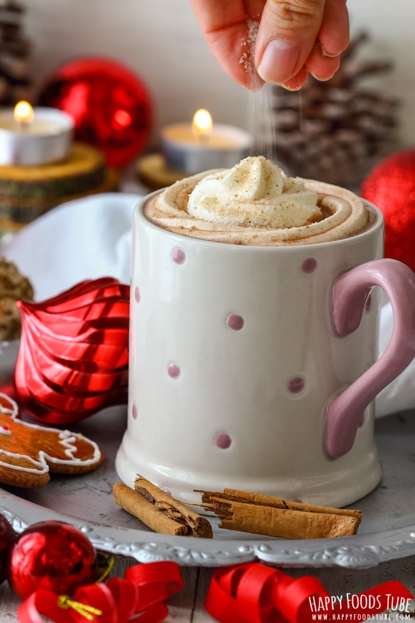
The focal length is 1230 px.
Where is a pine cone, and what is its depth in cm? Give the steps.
Location: (336, 124)
Endpoints: (291, 174), (390, 64)
Size in the image = sqrt((390 - 291)^2 + (174 - 64)^2) = 148 px
Physical size: about 7.1 cm
Distance = focal length * physical size / size in the image = 1230 * 7.1 / 148 = 59.0 cm
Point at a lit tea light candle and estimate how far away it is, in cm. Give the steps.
Location: (203, 145)
Endpoints: (161, 145), (250, 144)
Size in the image = sqrt((250 - 161)^2 + (145 - 144)^2) = 89 px
Physical size: about 4.0 cm
Distance = focal length * physical size / size in the image = 1230 * 4.0 / 89 = 55.3 cm
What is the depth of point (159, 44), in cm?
61.9
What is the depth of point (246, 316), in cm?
27.4
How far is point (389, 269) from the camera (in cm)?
26.8
